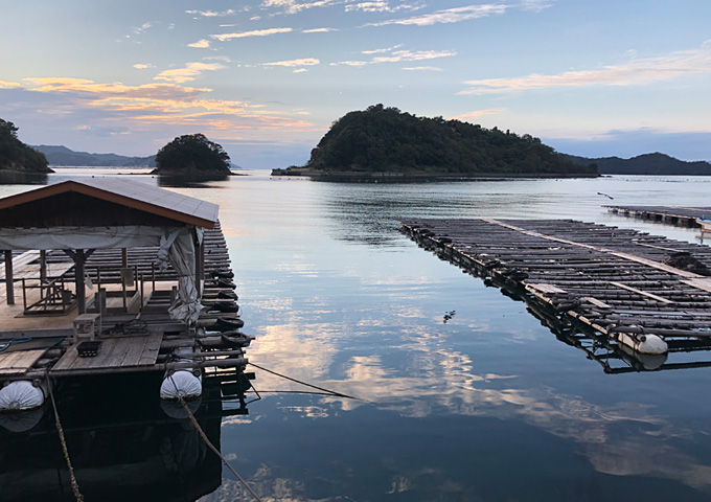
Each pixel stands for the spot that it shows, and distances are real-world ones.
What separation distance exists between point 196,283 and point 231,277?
21.4 ft

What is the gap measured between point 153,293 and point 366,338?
19.4 feet

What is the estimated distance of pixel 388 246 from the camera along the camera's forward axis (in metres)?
36.0

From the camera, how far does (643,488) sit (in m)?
8.30

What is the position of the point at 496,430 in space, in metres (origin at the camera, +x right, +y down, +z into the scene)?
(2.55, 3.26, 10.16)

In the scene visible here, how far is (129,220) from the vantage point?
12180 millimetres

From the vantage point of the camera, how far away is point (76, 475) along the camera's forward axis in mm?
8500

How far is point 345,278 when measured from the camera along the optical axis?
82.3 ft

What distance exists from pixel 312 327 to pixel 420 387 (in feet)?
18.4

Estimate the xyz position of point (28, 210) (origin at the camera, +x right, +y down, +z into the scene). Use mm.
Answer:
(-6872, -847, 11773)

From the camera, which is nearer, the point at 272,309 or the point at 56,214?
the point at 56,214

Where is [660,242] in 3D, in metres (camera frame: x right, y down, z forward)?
(17.02, -0.50, 31.27)

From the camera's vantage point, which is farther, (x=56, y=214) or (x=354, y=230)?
(x=354, y=230)

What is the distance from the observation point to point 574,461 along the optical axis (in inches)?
356

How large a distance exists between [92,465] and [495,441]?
660 centimetres

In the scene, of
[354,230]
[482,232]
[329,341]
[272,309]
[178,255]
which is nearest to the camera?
[178,255]

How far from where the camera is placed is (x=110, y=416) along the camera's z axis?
1040 centimetres

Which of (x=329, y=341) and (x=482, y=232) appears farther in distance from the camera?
(x=482, y=232)

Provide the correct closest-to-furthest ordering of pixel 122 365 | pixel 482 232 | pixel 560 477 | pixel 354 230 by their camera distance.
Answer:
1. pixel 560 477
2. pixel 122 365
3. pixel 482 232
4. pixel 354 230

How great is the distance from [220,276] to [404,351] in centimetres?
854

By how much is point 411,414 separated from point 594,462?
328 centimetres

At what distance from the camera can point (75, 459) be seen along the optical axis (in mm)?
8930

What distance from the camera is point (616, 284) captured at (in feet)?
63.6
